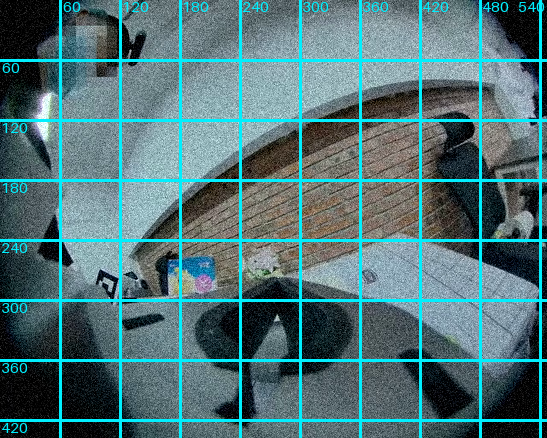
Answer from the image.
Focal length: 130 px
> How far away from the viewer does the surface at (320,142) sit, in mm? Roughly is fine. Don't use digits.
six hundred millimetres
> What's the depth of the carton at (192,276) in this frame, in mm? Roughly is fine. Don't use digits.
one hundred ninety-one millimetres
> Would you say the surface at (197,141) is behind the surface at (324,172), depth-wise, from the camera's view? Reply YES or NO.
YES
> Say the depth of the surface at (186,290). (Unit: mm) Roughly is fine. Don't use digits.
one hundred seventy-seven millimetres
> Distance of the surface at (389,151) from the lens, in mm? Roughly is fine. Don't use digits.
four hundred eighty-six millimetres
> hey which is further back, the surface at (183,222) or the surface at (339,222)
the surface at (183,222)
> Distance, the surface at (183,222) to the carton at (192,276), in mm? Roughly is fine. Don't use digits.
one thousand two millimetres
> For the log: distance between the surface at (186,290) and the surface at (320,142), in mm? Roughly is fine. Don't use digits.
seven hundred sixty-seven millimetres
